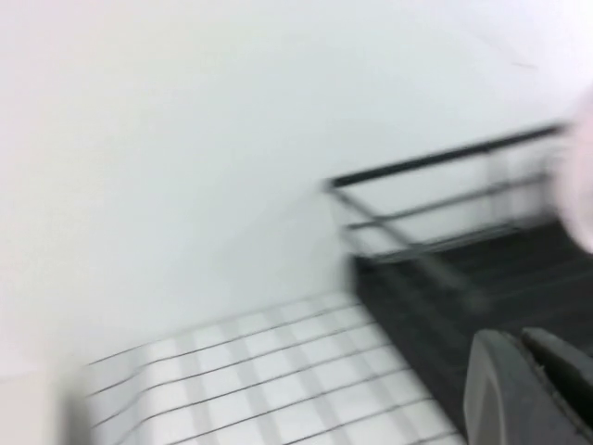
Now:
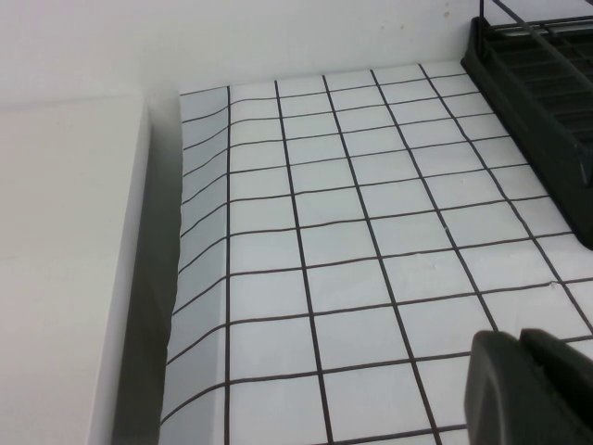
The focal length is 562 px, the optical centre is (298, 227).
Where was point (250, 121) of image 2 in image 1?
[162, 386]
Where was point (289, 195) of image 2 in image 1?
out of view
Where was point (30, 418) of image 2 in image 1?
out of view
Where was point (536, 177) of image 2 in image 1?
[442, 411]
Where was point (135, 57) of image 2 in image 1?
[37, 336]
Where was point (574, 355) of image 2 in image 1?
on the gripper
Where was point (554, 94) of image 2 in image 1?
[436, 318]
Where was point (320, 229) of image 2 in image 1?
out of view
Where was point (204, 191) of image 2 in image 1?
out of view
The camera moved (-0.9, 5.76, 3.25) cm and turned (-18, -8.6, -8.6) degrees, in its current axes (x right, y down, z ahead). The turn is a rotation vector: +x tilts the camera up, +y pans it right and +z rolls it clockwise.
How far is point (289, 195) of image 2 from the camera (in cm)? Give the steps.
In image 1: out of view, so can't triangulate
Depth by eye ≈ 41.0 cm
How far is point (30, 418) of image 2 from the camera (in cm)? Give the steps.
In image 1: out of view, so can't triangulate
Depth by eye ≈ 28.6 cm
